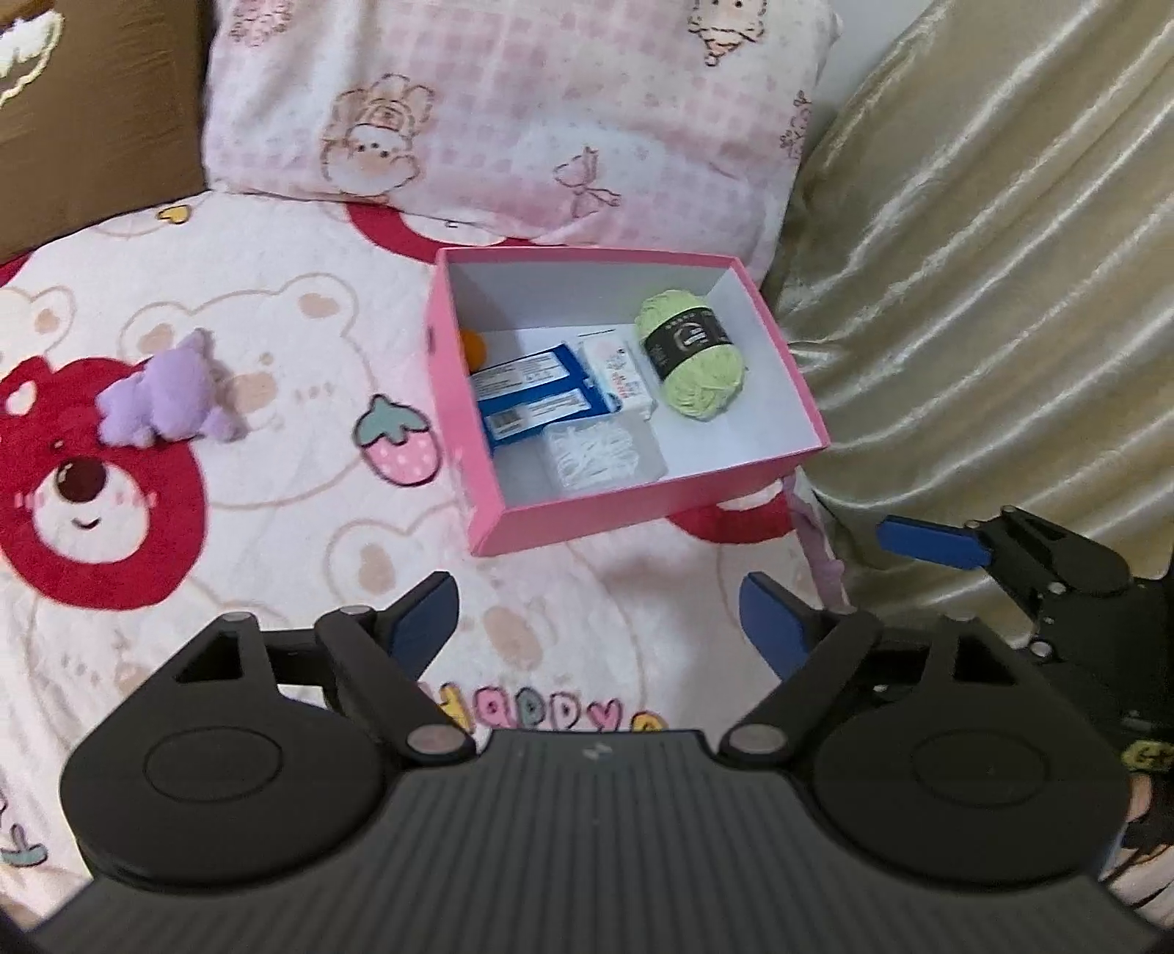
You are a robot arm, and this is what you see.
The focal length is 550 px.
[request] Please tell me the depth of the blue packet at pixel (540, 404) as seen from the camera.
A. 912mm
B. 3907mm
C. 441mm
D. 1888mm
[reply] C
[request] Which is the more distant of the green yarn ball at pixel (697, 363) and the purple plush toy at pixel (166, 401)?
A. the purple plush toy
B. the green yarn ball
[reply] B
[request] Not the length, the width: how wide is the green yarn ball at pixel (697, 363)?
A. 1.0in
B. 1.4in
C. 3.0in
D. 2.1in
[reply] C
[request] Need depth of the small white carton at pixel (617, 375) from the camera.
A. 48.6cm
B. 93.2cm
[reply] A
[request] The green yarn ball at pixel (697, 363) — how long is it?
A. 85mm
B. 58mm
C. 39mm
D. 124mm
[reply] D
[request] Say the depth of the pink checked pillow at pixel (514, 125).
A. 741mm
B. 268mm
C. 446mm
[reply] C
